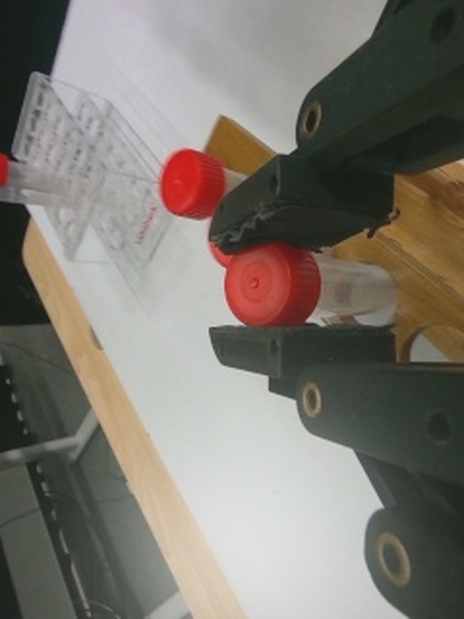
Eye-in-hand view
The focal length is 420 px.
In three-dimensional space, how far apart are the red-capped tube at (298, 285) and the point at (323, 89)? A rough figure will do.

approximately 3 centimeters

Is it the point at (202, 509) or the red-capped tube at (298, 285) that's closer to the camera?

the red-capped tube at (298, 285)

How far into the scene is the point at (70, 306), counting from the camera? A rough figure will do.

approximately 53 centimeters

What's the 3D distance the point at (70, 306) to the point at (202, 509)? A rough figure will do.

approximately 31 centimeters

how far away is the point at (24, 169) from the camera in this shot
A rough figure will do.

approximately 30 centimeters

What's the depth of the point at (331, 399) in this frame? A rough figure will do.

approximately 6 centimeters

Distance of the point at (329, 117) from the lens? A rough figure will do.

approximately 7 centimeters

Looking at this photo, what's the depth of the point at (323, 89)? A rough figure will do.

approximately 7 centimeters

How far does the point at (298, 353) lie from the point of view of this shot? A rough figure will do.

approximately 8 centimeters

